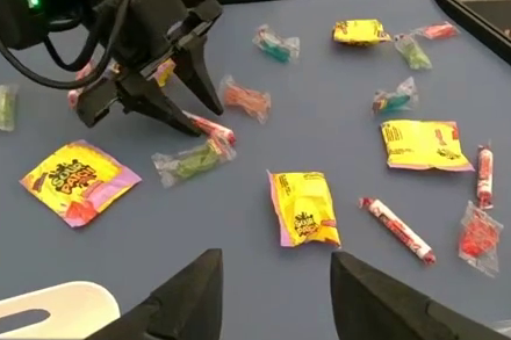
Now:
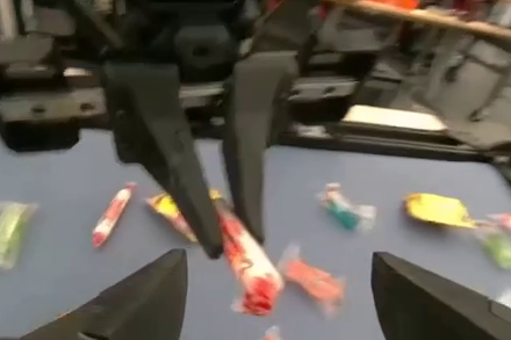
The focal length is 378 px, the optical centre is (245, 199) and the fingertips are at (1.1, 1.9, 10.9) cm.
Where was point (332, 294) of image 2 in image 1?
[263, 106]
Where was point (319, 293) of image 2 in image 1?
[253, 107]
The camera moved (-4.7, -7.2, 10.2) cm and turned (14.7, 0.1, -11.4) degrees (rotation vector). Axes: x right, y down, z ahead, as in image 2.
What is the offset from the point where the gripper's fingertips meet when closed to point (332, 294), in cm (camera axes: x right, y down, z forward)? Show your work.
Same point in image 1: (263, 106)
Lens distortion: small
Without the rotation = (263, 106) rotated by (-14.7, -0.1, 11.4) degrees = (270, 209)
Disparity in y = 209 − 294 = -85 px
Pixels from centre = 209 − 199 = 10 px
Depth = (focal length × move down − pixels from centre × move ahead) / disparity = (378 × (-7.2) − 10 × 10.2) / (-85) = (-2721.6 − 102) / (-85) = -2823.6 / (-85) = 33.2 cm
Right of the camera = (x − centre x) × depth / focal length = (332 − 245) × 33.2 / 378 = 7.6 cm
Down from the camera = (y − centre y) × depth / focal length = (294 − 199) × 33.2 / 378 = 8.3 cm
From the fingertips = (right, down, depth) − fingertips = (7.6, 8.3, 33.2) − (1.1, 1.9, 10.9) = (6.5, 6.4, 22.3) cm
Would the fingertips close on that exact spot? no
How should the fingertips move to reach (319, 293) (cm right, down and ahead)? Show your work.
Same point in image 1: (253, 107)
Lens distortion: small
Without the rotation = (253, 107) rotated by (-14.7, -0.1, 11.4) degrees = (260, 208)
Disparity in y = 208 − 293 = -85 px
Pixels from centre = 208 − 199 = 9 px
Depth = (focal length × move down − pixels from centre × move ahead) / disparity = (378 × (-7.2) − 9 × 10.2) / (-85) = (-2721.6 − 91.8) / (-85) = -2813.4 / (-85) = 33.1 cm
Right of the camera = (x − centre x) × depth / focal length = (319 − 245) × 33.1 / 378 = 6.5 cm
Down from the camera = (y − centre y) × depth / focal length = (293 − 199) × 33.1 / 378 = 8.2 cm
From the fingertips = (right, down, depth) − fingertips = (6.5, 8.2, 33.1) − (1.1, 1.9, 10.9) = (5.4, 6.3, 22.2) cm
Would the fingertips close on that exact spot? no
